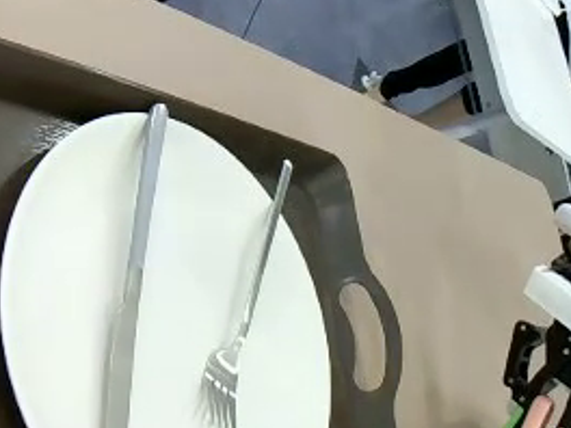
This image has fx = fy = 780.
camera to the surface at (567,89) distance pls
~1626 mm.
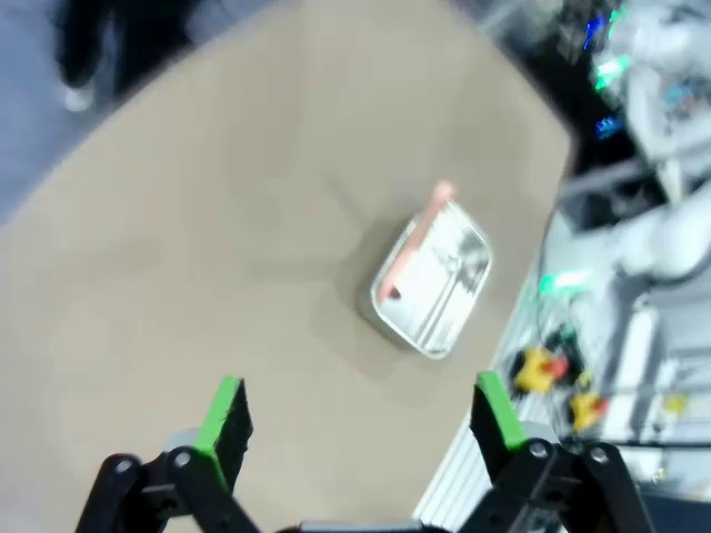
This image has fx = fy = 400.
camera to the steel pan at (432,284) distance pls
~536 mm.
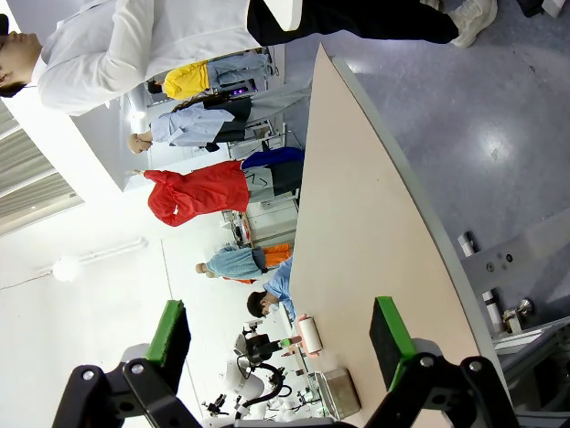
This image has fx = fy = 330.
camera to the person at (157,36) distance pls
~724 mm.
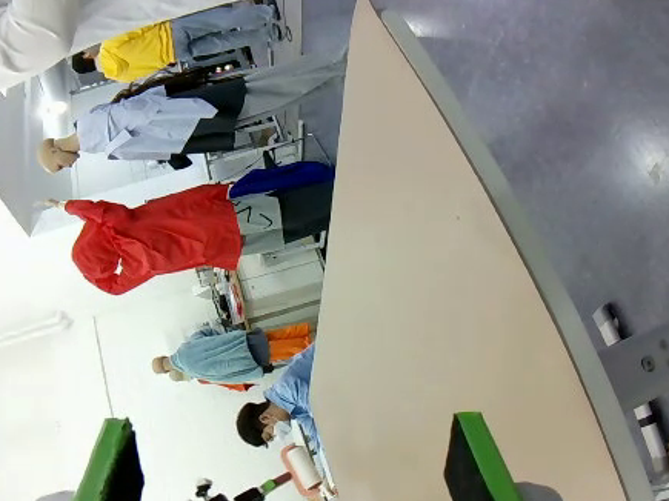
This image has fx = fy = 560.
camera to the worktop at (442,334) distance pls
~401 mm.
